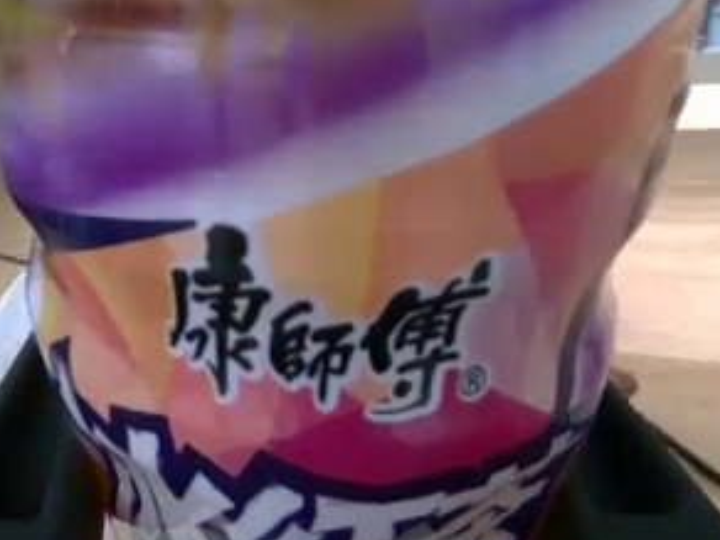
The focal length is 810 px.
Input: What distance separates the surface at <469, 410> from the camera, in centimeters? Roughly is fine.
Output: 8 centimeters
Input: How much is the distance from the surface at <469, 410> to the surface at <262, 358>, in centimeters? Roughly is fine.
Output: 2 centimeters
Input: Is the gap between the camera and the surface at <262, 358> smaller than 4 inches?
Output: yes
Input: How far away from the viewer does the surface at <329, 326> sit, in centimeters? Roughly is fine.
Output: 7 centimeters
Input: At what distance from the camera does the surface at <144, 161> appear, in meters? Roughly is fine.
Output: 0.06 meters
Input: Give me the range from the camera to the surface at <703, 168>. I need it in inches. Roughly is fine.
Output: 19 inches
